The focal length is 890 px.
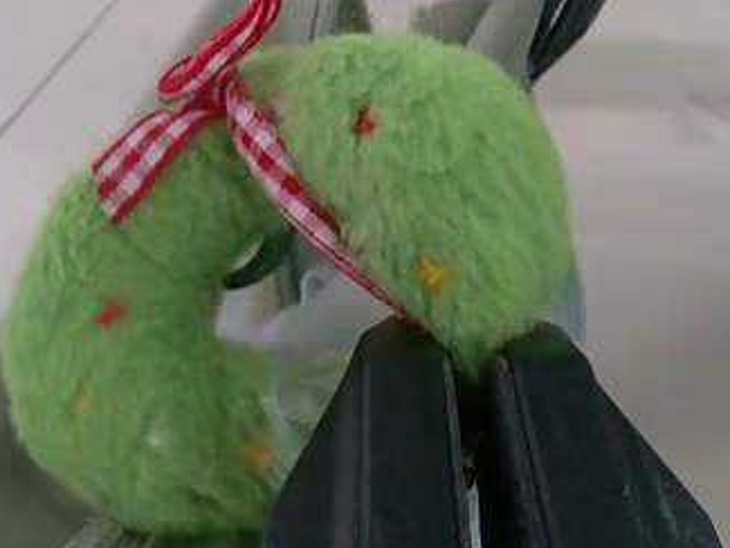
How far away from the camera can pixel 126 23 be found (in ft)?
1.73

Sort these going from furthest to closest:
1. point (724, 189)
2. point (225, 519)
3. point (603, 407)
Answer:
point (724, 189) > point (225, 519) > point (603, 407)

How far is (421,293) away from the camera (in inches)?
3.38

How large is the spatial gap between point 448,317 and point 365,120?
0.074ft

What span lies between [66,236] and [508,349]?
5.8 cm

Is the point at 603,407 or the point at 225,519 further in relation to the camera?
the point at 225,519

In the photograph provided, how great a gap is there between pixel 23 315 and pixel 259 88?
0.133 ft

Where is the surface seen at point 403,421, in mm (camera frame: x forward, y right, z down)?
(71, 3, 12)

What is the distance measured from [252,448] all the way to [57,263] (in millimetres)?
33

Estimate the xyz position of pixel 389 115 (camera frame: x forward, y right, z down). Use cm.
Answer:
(9.0, 0.3, -1.6)

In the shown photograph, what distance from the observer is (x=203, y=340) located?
4.30 inches

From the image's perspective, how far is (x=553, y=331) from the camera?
84 millimetres

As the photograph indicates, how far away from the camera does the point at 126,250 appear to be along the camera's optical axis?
108 mm

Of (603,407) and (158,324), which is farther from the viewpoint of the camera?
(158,324)

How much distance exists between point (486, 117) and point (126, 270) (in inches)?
1.87

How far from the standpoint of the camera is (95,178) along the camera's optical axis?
11.0 centimetres

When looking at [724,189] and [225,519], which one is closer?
[225,519]

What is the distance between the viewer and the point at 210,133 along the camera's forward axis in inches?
4.14

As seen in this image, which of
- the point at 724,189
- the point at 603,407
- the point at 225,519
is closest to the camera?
the point at 603,407

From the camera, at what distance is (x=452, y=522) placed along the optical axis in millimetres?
63

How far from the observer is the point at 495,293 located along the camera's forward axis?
0.09m

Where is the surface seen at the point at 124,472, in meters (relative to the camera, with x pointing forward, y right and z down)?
(0.103, -0.028, 0.023)

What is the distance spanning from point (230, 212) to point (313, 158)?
0.056 feet
